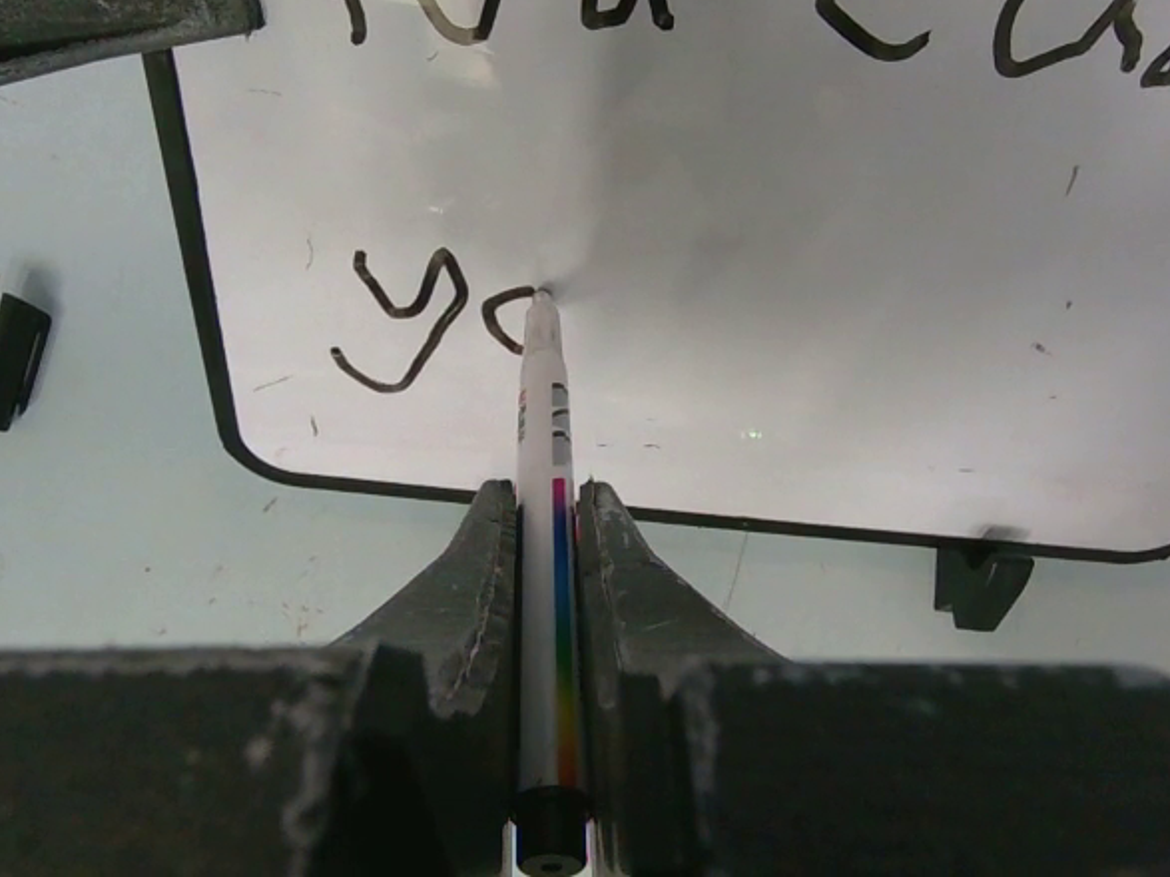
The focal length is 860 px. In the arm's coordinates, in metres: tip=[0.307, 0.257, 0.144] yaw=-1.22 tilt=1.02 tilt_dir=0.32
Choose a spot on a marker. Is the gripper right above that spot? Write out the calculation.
Marker: pixel (553, 802)
Spot straight below the gripper: (554, 501)
Error right in the image ≈ -0.003 m
Error up in the image ≈ -0.031 m
Image right, in the arm's axes = (cos(yaw), sin(yaw)) = (cos(-1.22), sin(-1.22)) = (0.344, -0.939)
Image up, in the arm's axes = (-sin(yaw), cos(yaw)) = (0.939, 0.344)
Move = error right × image right + error up × image up = -0.003 × (0.344, -0.939) + (-0.031) × (0.939, 0.344) = (-0.030, -0.008) m
Target = tip + move = (0.307, 0.257) + (-0.030, -0.008) = (0.277, 0.249) m
Length of the move = √((-0.030)² + (-0.008)²) = 0.031 m
Lined up (within 0.02 m)? 0.031 ≥ 0.02, so no
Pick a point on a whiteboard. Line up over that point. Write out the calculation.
Whiteboard: pixel (969, 274)
Spot straight below the gripper: (554, 501)
Error right in the image ≈ 0.096 m
Error up in the image ≈ 0.053 m
Image right, in the arm's axes = (cos(yaw), sin(yaw)) = (cos(-1.22), sin(-1.22)) = (0.344, -0.939)
Image up, in the arm's axes = (-sin(yaw), cos(yaw)) = (0.939, 0.344)
Move = error right × image right + error up × image up = 0.096 × (0.344, -0.939) + 0.053 × (0.939, 0.344) = (0.083, -0.072) m
Target = tip + move = (0.307, 0.257) + (0.083, -0.072) = (0.390, 0.185) m
Length of the move = √(0.083² + (-0.072)²) = 0.110 m
Lined up to begin with (within 0.02 m)? 0.110 ≥ 0.02, so no
